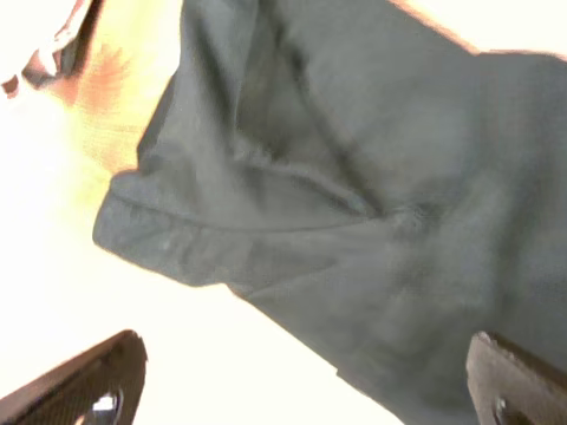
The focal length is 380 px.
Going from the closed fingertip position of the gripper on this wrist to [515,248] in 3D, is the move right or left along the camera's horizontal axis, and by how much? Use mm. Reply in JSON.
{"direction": "right", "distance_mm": 108}

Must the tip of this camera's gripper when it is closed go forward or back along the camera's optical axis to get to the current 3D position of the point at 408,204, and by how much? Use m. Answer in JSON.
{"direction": "forward", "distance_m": 0.118}

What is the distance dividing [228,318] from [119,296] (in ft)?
0.48

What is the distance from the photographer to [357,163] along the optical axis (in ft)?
0.76

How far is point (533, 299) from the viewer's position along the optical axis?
0.576ft

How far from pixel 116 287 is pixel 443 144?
32.9cm

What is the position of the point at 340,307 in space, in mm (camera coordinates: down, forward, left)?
(59, 238, -36)

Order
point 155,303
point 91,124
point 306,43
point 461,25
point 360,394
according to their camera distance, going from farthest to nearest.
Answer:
point 91,124 > point 155,303 > point 306,43 > point 360,394 > point 461,25

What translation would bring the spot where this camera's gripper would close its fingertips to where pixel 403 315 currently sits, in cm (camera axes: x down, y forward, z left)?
(2.4, 11.9, -6.3)

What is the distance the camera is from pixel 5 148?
0.55m

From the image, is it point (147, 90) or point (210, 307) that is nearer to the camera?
point (210, 307)

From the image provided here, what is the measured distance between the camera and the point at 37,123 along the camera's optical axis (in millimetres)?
495

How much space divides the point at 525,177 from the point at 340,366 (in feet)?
0.50

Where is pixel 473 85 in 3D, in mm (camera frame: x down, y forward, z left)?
(-66, 193, -99)

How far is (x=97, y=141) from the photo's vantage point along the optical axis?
1.345 ft

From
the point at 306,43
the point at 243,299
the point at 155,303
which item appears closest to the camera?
the point at 306,43

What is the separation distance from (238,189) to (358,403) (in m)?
0.15

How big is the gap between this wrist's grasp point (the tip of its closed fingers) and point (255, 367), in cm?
20.1

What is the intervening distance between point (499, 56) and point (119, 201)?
26.0 centimetres

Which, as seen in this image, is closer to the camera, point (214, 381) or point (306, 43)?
point (306, 43)

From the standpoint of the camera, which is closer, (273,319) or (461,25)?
(461,25)

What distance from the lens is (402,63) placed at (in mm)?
216

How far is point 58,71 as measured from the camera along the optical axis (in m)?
0.43

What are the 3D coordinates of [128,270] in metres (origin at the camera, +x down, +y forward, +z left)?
(0.056, 0.374, 0.148)

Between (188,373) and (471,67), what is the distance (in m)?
0.30

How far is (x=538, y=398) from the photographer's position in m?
0.07

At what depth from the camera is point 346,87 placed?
238mm
